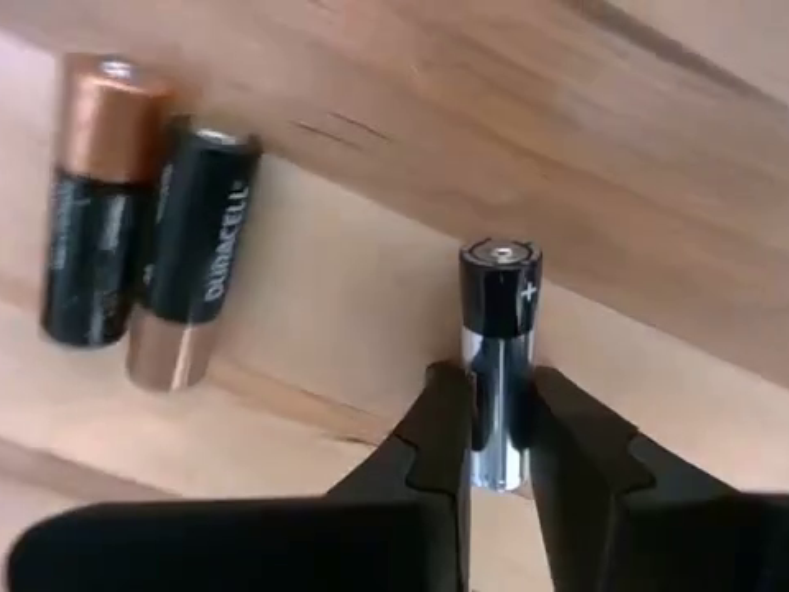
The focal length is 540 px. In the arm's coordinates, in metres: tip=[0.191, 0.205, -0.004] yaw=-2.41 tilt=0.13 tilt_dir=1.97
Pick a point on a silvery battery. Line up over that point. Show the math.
Silvery battery: at (498, 370)
Spot straight below the gripper: (507, 387)
Gap right in the picture: about -0.003 m
Gap up in the picture: about 0.010 m
Picture right, in the arm's axes = (cos(yaw), sin(yaw)) = (cos(-2.41), sin(-2.41)) = (-0.744, -0.668)
Picture up, in the arm's axes = (-sin(yaw), cos(yaw)) = (0.668, -0.744)
Move = gap right * picture right + gap up * picture up = -0.003 * (-0.744, -0.668) + 0.010 * (0.668, -0.744) = (0.009, -0.005) m
New position = tip + move = (0.191, 0.205) + (0.009, -0.005) = (0.200, 0.200) m
Length of the move = sqrt(0.009^2 + (-0.005)^2) = 0.010 m
Lined up before moving (within 0.02 m)? 0.010 < 0.02, so yes
